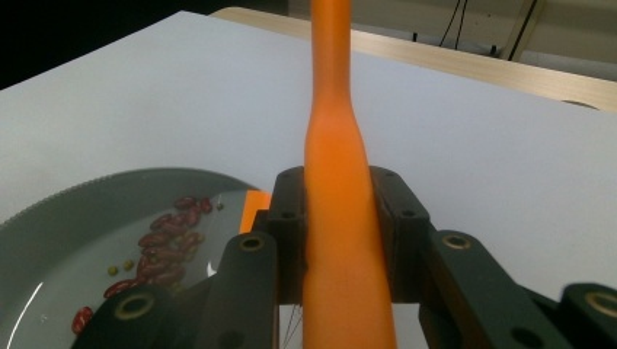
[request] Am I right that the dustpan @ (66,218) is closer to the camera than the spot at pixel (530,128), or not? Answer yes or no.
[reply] Yes
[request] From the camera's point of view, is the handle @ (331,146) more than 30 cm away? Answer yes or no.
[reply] No
